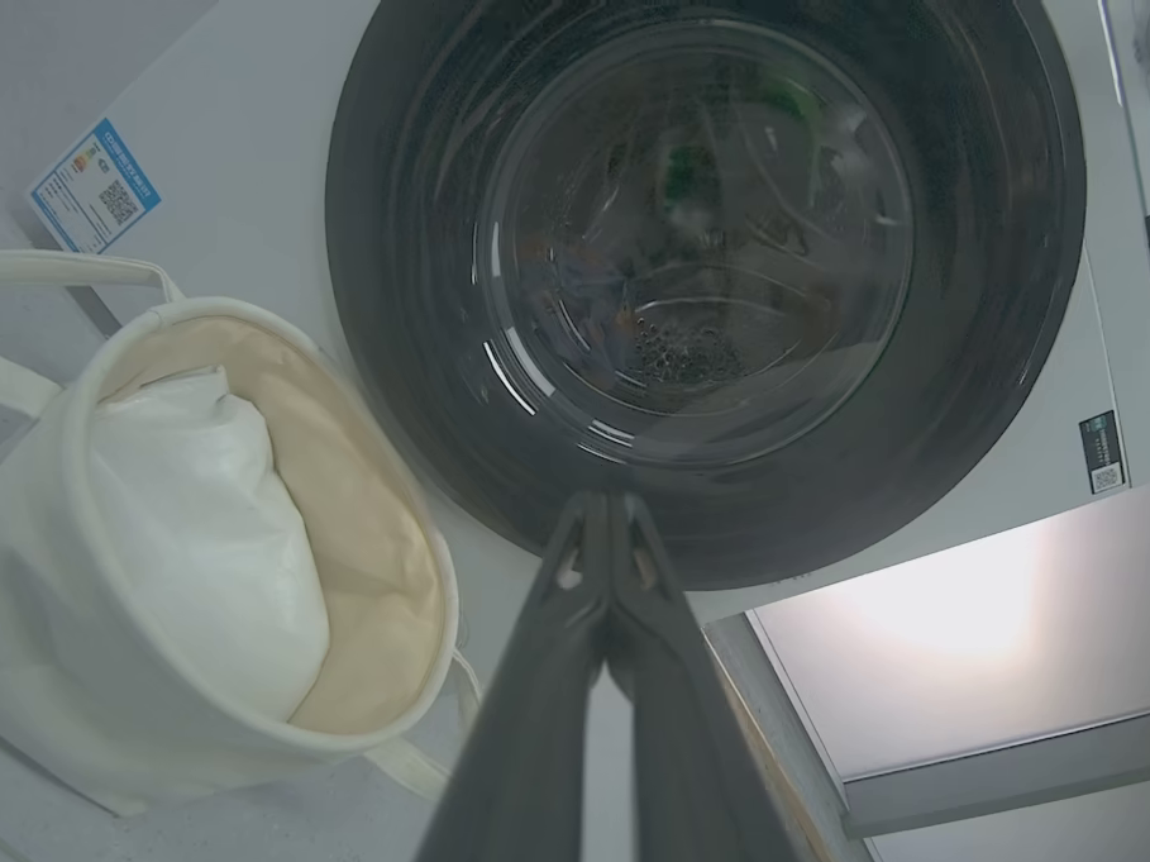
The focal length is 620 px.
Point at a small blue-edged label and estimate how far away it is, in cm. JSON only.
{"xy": [98, 198], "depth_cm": 47.8}
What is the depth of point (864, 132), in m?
0.39
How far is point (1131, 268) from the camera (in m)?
0.39
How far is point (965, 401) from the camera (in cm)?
41.3
